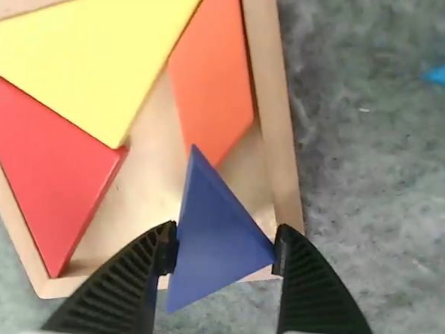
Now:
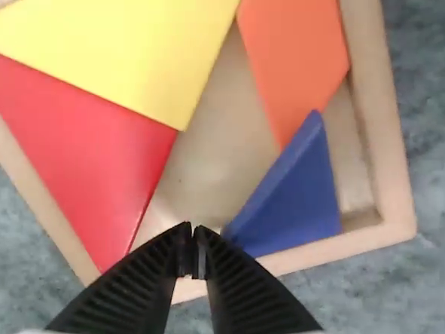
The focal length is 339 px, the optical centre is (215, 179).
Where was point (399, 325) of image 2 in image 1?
out of view
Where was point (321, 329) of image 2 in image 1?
on the gripper
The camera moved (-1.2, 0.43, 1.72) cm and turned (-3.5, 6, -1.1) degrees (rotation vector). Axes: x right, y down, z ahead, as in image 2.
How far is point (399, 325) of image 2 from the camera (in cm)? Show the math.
Match in image 1: out of view, so can't triangulate
Depth ≈ 14.3 cm
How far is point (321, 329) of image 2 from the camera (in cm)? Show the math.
Match in image 1: it moves with the camera, so can't triangulate
Depth ≈ 8.0 cm
